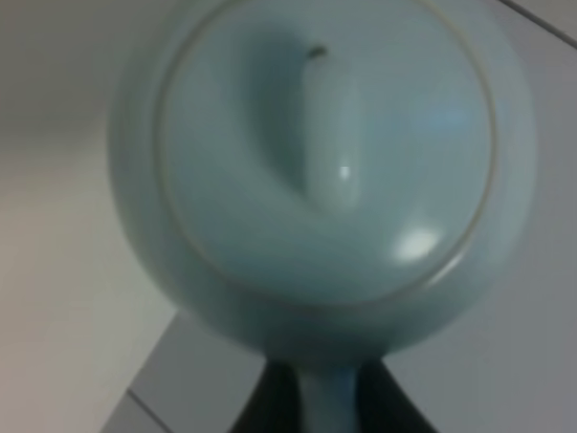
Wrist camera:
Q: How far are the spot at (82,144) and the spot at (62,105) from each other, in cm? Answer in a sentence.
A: The estimated distance from the spot at (62,105) to the spot at (82,144) is 1.9 cm.
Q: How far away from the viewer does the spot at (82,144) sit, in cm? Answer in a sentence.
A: The distance from the camera to the spot at (82,144) is 21.8 cm.
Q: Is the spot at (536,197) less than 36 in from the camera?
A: yes
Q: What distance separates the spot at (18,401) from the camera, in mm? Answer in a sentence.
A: The spot at (18,401) is at a depth of 286 mm.
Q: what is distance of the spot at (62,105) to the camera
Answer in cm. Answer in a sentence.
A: The camera is separated from the spot at (62,105) by 20.2 cm.
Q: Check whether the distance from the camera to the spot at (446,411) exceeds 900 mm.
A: no
